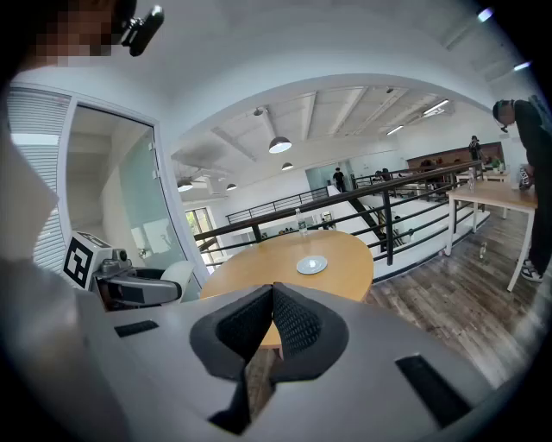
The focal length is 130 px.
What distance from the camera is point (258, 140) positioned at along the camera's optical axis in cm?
496.2

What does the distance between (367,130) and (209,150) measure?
327.15 inches

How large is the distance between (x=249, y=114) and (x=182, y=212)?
3548mm

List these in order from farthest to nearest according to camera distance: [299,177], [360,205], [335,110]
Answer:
1. [299,177]
2. [360,205]
3. [335,110]

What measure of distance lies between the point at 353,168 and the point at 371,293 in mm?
7505

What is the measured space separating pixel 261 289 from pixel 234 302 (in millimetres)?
31

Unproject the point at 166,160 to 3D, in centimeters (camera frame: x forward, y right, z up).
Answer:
(111.4, -121.1, 62.6)

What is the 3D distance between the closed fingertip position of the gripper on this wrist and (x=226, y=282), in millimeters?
711

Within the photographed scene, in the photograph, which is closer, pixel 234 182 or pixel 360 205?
pixel 360 205

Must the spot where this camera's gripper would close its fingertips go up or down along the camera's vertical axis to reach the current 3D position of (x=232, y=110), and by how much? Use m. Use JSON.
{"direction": "up", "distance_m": 1.217}

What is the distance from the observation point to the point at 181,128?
115.4 cm

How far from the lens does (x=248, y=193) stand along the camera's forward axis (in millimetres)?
7268

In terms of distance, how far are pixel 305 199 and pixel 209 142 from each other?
211.81 inches

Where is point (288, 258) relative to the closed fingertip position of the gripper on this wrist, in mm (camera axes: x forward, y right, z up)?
(670, 85, -204)

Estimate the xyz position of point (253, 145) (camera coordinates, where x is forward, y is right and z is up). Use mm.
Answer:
(5261, -998, 3145)

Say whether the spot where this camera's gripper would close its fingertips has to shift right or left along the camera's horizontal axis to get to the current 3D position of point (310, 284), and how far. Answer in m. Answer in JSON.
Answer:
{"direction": "right", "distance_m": 0.148}

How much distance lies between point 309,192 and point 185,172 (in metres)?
6.018

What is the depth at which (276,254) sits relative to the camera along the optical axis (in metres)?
0.885

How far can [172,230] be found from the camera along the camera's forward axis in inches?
44.76

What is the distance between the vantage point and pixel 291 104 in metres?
3.362

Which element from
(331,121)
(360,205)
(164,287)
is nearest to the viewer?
(164,287)

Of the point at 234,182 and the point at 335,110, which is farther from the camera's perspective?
the point at 234,182

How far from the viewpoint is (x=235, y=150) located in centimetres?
490.0

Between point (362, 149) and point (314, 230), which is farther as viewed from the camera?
point (362, 149)

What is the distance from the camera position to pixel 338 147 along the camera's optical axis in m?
6.395

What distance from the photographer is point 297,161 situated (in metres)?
6.742

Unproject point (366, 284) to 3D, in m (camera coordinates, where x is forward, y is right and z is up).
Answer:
(0.378, 0.322, -0.241)
